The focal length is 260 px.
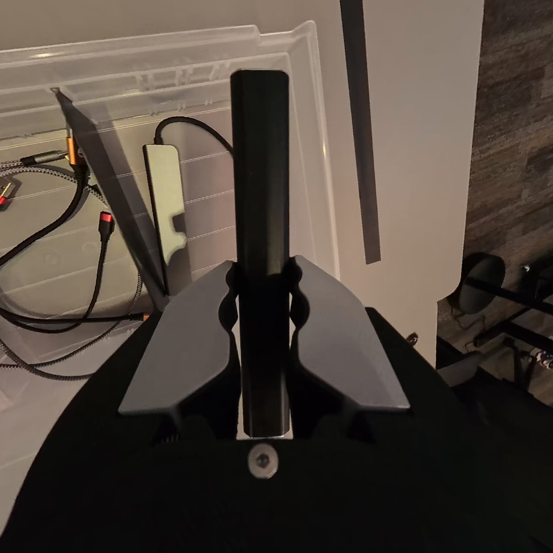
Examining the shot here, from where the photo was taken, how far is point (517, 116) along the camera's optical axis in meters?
1.342

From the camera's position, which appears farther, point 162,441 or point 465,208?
point 465,208

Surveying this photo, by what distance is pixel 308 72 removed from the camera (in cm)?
16.1

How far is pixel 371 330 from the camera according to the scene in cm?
8.6

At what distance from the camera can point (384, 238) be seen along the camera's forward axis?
1.181ft

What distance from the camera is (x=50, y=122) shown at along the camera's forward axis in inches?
7.01

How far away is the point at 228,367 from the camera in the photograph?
72 millimetres

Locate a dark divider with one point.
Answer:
(113, 184)

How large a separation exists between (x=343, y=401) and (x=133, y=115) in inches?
9.87

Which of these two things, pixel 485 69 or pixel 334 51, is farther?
pixel 485 69

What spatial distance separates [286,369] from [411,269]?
339mm

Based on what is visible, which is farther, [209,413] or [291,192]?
[291,192]

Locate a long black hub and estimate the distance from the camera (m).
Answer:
(260, 201), 0.113 m

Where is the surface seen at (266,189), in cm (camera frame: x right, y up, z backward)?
(-0.4, 3.7, -11.3)

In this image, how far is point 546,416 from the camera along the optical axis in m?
0.736

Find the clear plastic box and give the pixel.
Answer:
(310,75)

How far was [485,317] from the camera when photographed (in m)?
1.865

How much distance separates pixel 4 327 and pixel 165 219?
6.74 inches

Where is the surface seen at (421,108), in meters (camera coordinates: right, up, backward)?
(0.166, 0.193, -0.311)

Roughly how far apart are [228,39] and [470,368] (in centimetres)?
93.1
